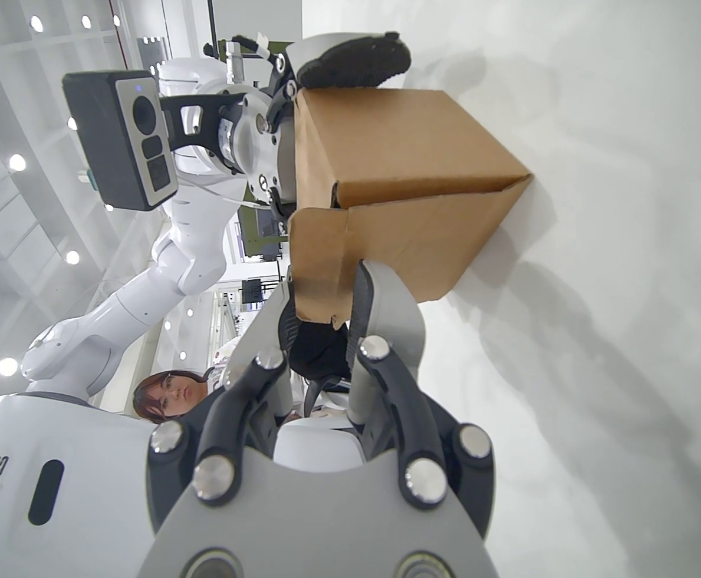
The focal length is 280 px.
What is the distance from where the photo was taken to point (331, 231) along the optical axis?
102 mm

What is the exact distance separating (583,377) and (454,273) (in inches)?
2.90

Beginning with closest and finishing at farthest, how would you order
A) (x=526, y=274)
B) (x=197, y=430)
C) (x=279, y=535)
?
(x=279, y=535) < (x=197, y=430) < (x=526, y=274)

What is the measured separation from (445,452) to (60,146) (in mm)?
6709

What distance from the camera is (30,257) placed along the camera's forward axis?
368.2 centimetres

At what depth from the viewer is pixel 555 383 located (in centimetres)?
11.5

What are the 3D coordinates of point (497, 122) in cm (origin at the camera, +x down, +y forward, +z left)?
(-7.4, 12.2, -6.6)

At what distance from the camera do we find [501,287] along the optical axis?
0.137 metres

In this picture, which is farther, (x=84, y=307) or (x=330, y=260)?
(x=84, y=307)

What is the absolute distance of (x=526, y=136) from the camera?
11.1cm

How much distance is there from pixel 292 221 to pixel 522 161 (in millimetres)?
98

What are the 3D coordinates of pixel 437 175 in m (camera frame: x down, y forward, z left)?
(-0.041, 0.101, -0.031)

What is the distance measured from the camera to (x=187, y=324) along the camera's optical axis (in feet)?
19.147

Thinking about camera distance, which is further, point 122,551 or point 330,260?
point 122,551

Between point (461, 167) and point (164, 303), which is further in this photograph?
point (164, 303)

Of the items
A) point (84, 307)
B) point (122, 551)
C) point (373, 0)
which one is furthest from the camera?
point (84, 307)

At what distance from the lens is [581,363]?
104 millimetres

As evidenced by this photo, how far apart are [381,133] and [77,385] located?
61.0 centimetres

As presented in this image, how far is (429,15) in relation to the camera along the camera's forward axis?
0.490 ft

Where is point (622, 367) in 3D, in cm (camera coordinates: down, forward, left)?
(2.6, 9.0, -8.9)

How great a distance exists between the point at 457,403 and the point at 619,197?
0.151 metres

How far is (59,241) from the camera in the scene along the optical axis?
4.144 m

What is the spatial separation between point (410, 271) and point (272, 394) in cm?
8.7
